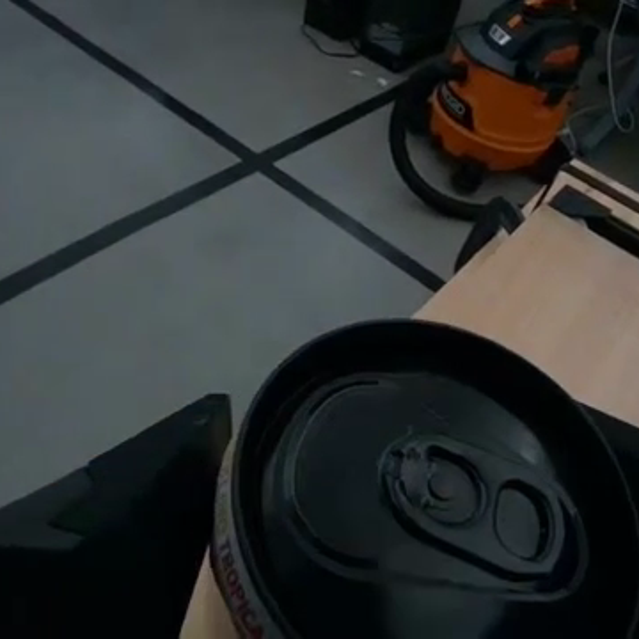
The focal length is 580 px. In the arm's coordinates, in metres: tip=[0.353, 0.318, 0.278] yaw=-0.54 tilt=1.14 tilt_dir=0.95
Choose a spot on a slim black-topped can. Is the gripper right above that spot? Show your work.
Slim black-topped can: at (428, 512)
Spot straight below the gripper: (392, 425)
Error right in the image ~ -0.002 m
Error up in the image ~ -0.028 m
Image right, in the arm's axes = (cos(yaw), sin(yaw)) = (cos(-0.54), sin(-0.54)) = (0.858, -0.514)
Image up, in the arm's axes = (-sin(yaw), cos(yaw)) = (0.514, 0.858)
Move = error right * image right + error up * image up = -0.002 * (0.858, -0.514) + (-0.028) * (0.514, 0.858) = (-0.016, -0.023) m
Goal = tip + move = (0.353, 0.318) + (-0.016, -0.023) = (0.337, 0.295) m
Length of the move = sqrt((-0.016)**2 + (-0.023)**2) = 0.028 m
Lined up (within 0.02 m)? 0.028 >= 0.02, so no
